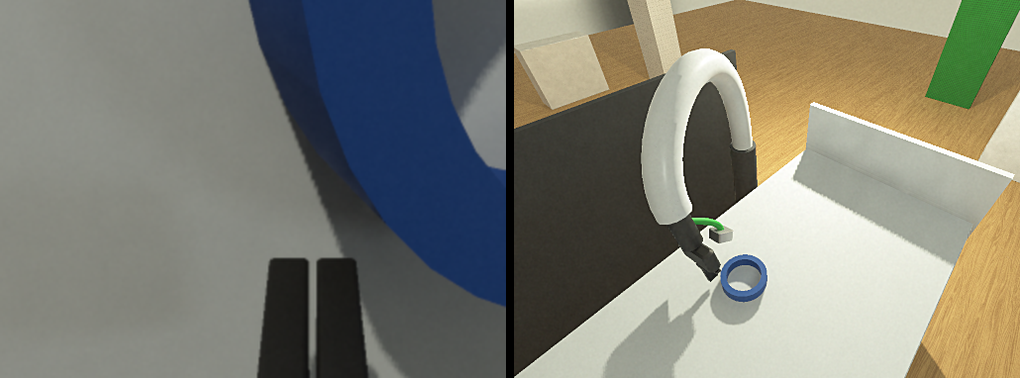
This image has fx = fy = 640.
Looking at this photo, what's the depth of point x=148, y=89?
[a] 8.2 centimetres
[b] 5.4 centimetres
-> [a] 8.2 centimetres
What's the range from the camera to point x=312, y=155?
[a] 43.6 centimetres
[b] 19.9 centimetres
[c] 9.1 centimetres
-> [c] 9.1 centimetres
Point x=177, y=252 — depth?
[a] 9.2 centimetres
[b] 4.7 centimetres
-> [a] 9.2 centimetres
